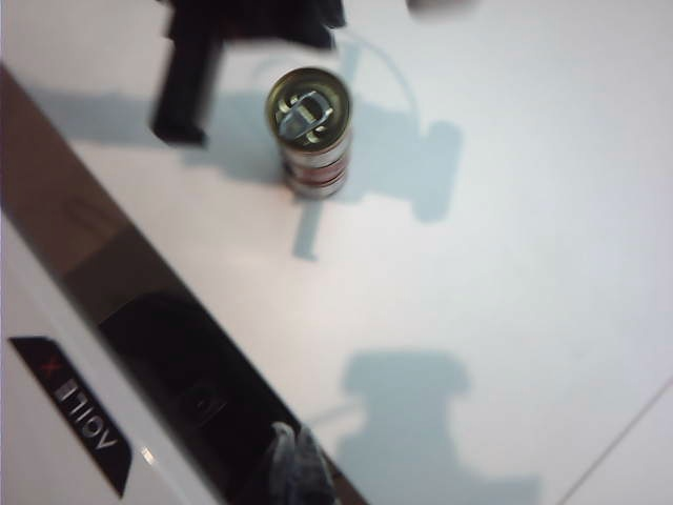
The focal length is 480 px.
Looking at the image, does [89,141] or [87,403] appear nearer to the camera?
[87,403]

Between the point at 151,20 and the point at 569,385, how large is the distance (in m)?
0.468

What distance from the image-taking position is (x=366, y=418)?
1.199 ft

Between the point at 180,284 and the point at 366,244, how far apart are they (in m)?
0.153

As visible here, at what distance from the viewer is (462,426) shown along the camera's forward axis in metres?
0.366

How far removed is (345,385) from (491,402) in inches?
4.46

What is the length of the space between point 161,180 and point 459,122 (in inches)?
10.12

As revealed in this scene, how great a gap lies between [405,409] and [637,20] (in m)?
0.404

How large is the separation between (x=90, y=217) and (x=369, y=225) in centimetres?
22.8

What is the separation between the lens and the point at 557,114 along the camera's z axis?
0.417 metres

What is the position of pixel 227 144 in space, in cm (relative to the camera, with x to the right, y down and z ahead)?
(-9.7, -9.0, 40.6)

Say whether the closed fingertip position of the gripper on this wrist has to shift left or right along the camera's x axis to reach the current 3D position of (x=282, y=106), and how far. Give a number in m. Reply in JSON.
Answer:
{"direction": "left", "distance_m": 0.028}

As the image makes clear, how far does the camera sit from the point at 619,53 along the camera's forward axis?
42.8cm

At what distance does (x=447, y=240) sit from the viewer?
0.394m

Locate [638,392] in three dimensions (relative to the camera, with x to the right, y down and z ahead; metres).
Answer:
(0.231, 0.111, 0.374)

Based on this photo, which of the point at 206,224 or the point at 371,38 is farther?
the point at 371,38

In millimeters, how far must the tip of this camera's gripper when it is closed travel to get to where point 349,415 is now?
284

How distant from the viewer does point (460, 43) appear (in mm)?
428

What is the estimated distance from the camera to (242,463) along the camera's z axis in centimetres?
86.6

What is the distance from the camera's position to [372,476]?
1.172ft

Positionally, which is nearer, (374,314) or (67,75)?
(374,314)

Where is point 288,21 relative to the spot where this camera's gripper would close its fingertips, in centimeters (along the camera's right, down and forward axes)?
(-1.4, -13.5, 10.9)

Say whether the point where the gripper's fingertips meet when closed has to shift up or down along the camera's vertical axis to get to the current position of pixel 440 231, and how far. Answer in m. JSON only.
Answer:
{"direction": "up", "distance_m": 0.053}

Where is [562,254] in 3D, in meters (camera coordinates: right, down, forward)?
(0.180, 0.003, 0.394)

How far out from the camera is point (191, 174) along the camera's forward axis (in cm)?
40.0
